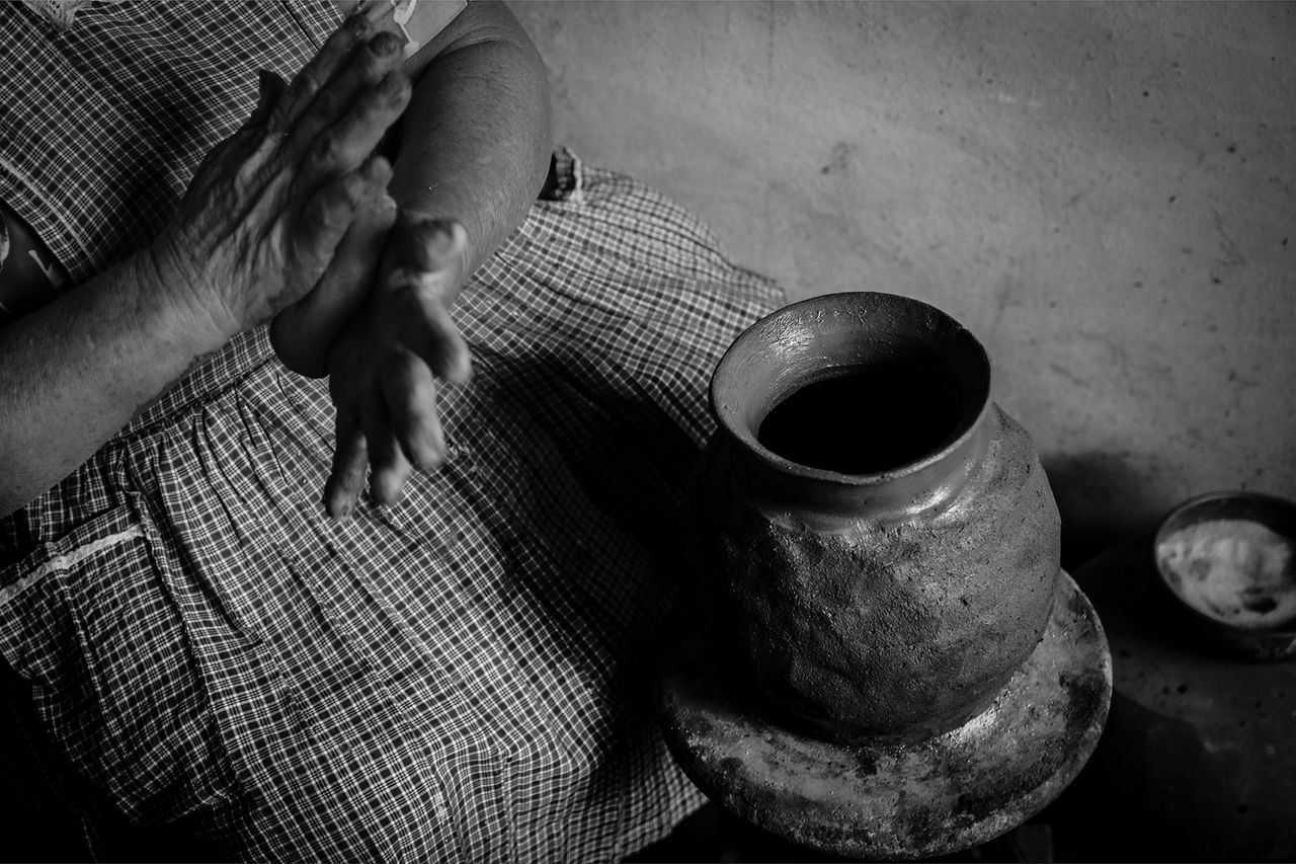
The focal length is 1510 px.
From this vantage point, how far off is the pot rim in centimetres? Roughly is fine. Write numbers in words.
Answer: eighty-one centimetres
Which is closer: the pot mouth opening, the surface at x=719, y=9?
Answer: the pot mouth opening
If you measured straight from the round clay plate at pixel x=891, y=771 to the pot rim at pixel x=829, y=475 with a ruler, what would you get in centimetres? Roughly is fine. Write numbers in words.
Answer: twenty-one centimetres
